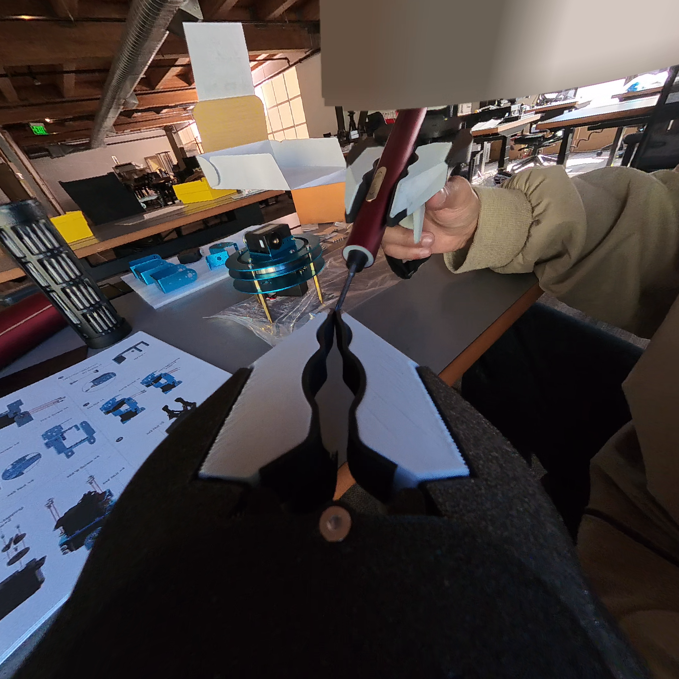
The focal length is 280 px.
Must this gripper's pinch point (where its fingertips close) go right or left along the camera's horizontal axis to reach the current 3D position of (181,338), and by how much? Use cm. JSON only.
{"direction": "left", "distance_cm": 20.3}

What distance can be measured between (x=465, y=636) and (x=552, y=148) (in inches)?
221.46

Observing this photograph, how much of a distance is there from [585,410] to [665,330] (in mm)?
186

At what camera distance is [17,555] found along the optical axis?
0.174 meters

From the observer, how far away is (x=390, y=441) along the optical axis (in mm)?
71

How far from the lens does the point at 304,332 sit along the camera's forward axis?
0.114 m

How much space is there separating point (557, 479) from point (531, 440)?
0.242ft

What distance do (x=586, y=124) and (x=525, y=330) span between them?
85.39 inches

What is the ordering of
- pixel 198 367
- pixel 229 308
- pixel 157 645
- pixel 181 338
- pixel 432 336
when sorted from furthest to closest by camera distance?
1. pixel 229 308
2. pixel 181 338
3. pixel 198 367
4. pixel 432 336
5. pixel 157 645

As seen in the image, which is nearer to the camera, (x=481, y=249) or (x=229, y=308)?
(x=481, y=249)

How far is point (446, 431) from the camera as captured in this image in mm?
73

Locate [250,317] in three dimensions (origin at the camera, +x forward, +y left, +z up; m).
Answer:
(0.358, 0.112, 0.027)

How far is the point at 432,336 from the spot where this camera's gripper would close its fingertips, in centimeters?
15.9

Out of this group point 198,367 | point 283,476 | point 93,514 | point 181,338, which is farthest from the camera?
point 181,338

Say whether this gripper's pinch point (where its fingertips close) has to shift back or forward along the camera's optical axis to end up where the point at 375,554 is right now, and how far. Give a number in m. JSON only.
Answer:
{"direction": "back", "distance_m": 0.105}

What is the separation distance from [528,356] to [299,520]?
1.671 ft

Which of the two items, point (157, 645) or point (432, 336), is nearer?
point (157, 645)

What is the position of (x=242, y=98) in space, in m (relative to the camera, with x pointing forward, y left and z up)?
(1.257, 0.427, 1.065)

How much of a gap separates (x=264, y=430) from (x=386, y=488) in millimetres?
34

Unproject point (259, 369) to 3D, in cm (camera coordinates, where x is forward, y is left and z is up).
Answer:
(9.4, 2.6, -1.0)

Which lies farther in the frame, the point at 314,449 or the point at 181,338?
the point at 181,338

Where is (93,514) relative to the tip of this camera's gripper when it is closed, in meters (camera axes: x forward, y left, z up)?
(0.036, 0.163, -0.131)

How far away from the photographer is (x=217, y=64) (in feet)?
3.713

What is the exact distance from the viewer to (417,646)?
0.127ft

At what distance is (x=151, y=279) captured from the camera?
55.8 centimetres

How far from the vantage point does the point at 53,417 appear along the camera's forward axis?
0.276m

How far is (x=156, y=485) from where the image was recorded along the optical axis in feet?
0.201
